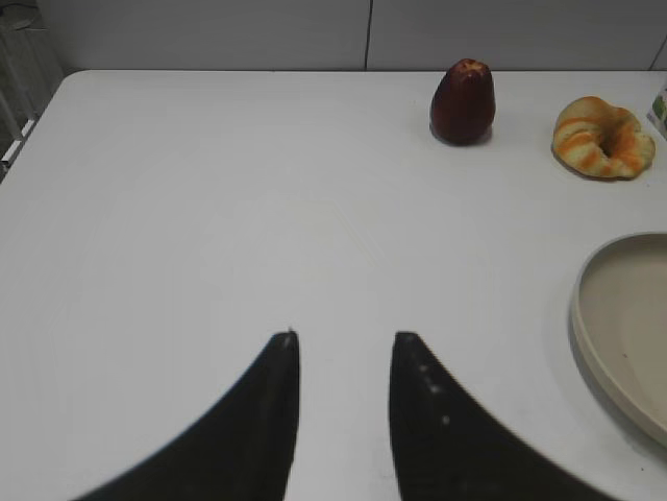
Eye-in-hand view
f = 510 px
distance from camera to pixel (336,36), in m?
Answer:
It's 0.653m away.
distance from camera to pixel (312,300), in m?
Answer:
It's 0.413m away.
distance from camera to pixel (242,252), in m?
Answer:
It's 0.448m away.
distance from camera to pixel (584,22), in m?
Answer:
It's 0.661m away.
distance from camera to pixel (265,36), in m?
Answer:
It's 0.648m away.
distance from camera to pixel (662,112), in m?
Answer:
It's 0.597m away.
